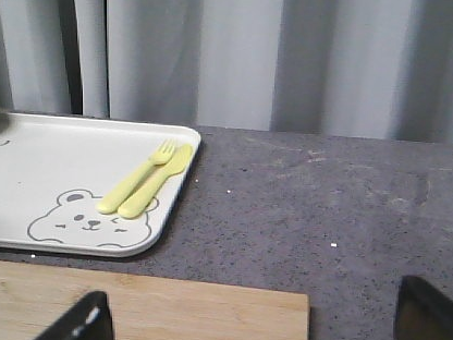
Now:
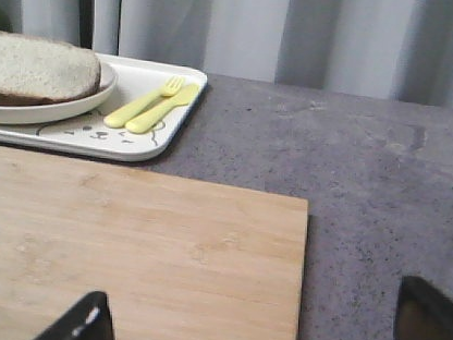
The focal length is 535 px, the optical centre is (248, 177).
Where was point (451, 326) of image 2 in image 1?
on the gripper
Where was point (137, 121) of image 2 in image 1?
[130, 203]
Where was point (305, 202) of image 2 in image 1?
[305, 298]
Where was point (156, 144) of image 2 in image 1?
[150, 230]
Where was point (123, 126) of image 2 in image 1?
[116, 211]
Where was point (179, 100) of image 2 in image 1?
[172, 168]
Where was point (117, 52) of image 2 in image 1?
[108, 114]
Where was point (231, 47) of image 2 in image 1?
[223, 97]
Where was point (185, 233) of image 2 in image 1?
out of view
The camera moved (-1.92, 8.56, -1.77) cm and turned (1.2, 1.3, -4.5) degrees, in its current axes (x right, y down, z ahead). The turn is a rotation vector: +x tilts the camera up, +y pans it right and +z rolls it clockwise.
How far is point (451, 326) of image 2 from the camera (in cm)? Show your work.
In image 1: it moves with the camera, so can't triangulate
Estimated depth ~ 9.0 cm
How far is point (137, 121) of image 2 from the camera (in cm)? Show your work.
In image 1: (130, 203)
Lens distortion: small
Corrected for the turn = (130, 203) rotated by (-1.2, -1.3, 4.5) degrees = (115, 205)
Parallax in y = 205 - 121 = 84 px
Pixels from centre = 205 - 177 = 28 px
Depth = (focal length * move down - pixels from centre * move ahead) / parallax = (535 * 8.56 - 28 * (-1.77)) / 84 = (4579.6 - (-49.56)) / 84 = 4629.16 / 84 = 55.1 cm
